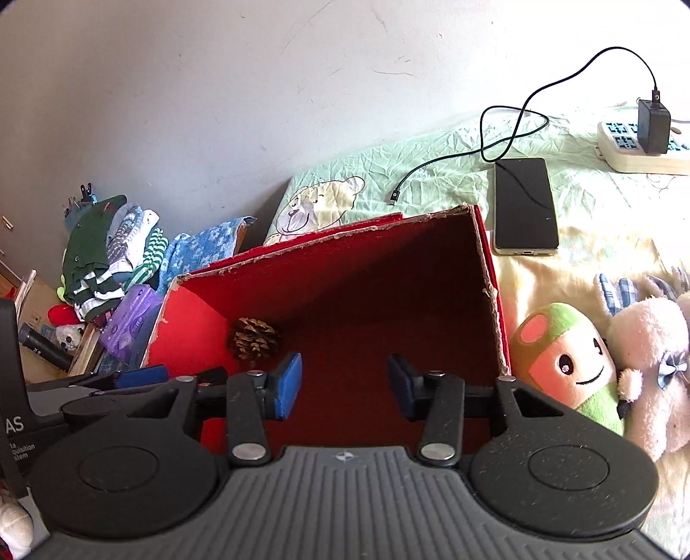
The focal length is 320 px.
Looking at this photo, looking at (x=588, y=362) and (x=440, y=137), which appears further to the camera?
(x=440, y=137)

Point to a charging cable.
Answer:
[509,134]

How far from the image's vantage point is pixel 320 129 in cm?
54.6

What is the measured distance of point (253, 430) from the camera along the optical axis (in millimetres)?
63

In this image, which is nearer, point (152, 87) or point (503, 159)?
point (503, 159)

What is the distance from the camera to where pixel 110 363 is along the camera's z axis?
1.789 feet

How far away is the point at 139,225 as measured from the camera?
2.027 feet

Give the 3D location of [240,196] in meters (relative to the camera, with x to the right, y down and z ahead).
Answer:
(-0.245, -0.195, 0.707)

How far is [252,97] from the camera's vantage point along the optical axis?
0.50 metres

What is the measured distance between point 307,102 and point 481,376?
50.3 centimetres

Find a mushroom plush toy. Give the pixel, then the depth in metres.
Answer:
[569,357], 0.167 metres

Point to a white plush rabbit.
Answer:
(651, 357)

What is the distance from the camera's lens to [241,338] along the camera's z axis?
0.34 metres

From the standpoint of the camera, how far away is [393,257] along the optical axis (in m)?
0.24

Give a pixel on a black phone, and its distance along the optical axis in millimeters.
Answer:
(524,204), 332 millimeters

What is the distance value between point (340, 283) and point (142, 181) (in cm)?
71.2

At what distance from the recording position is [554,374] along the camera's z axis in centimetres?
16.9

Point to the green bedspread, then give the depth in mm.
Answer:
(431, 172), 451 mm

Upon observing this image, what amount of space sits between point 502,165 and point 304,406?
1.282 ft

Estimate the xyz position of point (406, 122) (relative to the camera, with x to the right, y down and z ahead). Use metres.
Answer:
(0.106, -0.276, 0.508)

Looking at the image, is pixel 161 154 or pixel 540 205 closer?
pixel 540 205

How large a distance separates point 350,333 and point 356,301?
0.05m

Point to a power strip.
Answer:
(627,159)
